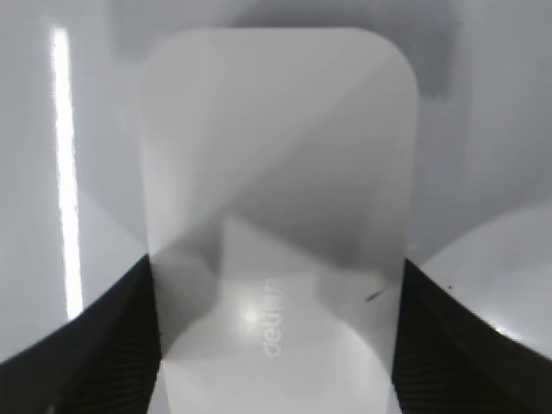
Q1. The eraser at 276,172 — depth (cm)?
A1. It's roughly 9.6 cm from the lens.

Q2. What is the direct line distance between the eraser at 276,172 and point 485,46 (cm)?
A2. It's about 5.5 cm.

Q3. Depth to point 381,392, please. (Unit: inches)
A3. The camera is 4.5 in from point 381,392.

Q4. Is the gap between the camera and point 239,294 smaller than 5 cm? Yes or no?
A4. No.

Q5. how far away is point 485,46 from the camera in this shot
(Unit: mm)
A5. Close to 97 mm.

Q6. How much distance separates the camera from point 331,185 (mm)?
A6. 96 mm.

